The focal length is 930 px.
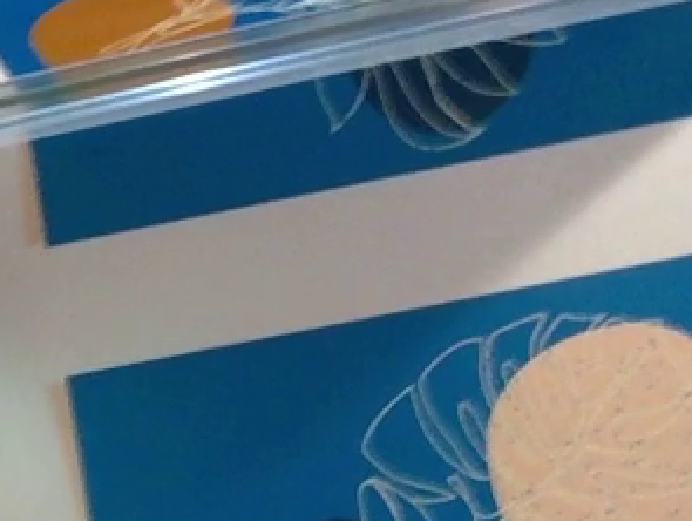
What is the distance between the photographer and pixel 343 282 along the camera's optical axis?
763 millimetres

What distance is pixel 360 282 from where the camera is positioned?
2.506ft

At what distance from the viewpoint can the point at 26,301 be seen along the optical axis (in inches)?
29.08

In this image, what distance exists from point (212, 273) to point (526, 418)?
27.5 centimetres

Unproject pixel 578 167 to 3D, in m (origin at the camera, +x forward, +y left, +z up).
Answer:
(0.798, -0.185, 0.074)

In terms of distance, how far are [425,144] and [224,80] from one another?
0.176m

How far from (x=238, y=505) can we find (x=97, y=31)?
38.8 cm

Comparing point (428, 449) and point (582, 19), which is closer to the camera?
point (428, 449)

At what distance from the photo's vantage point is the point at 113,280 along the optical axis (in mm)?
748

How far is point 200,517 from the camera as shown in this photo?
71.1 centimetres

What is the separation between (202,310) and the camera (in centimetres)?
74.8

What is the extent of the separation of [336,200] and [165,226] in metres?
0.144

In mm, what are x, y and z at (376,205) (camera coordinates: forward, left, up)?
(779, -23, 45)

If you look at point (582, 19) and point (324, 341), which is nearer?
point (324, 341)

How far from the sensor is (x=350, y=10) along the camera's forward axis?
30.47 inches

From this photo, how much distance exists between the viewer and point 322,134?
0.789m

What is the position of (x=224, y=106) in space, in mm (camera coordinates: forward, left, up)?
(789, 105, 131)

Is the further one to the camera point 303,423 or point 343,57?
point 343,57

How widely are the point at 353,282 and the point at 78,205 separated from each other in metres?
0.239

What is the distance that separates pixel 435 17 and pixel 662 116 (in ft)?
0.668

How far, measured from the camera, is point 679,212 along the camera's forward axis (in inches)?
31.36
